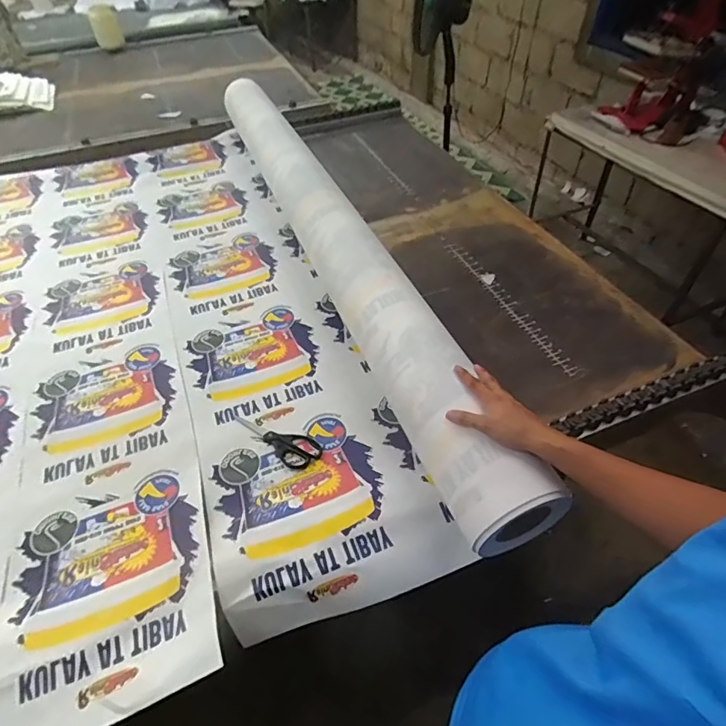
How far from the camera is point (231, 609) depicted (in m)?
0.686

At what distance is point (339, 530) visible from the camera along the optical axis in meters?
0.736

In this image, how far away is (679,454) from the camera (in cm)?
164.6

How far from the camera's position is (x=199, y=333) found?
3.589ft

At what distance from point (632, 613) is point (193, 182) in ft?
5.701

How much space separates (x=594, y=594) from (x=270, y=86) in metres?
2.791

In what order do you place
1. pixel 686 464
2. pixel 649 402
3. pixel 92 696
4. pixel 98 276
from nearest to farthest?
pixel 92 696, pixel 649 402, pixel 98 276, pixel 686 464

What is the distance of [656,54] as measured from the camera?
61.40 inches

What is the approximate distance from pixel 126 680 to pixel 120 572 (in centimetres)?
15.7

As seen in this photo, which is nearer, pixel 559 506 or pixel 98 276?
pixel 559 506

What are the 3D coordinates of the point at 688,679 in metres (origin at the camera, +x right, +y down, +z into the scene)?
(0.168, 0.164, 0.239)

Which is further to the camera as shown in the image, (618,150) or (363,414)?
(618,150)

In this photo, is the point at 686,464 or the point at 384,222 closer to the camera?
the point at 384,222

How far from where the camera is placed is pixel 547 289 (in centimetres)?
110.6

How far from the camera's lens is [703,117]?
5.373 ft

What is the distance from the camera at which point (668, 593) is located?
0.294 metres

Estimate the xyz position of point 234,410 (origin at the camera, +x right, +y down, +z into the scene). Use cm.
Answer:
(-26.0, 9.6, 93.8)

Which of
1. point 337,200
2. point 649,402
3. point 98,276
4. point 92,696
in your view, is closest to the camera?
point 92,696

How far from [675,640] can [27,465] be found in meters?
1.001

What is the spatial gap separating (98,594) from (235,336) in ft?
1.900

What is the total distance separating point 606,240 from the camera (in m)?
2.505

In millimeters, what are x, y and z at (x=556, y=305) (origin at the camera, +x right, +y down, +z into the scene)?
(451, -135, 1076)

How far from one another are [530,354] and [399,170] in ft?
3.409
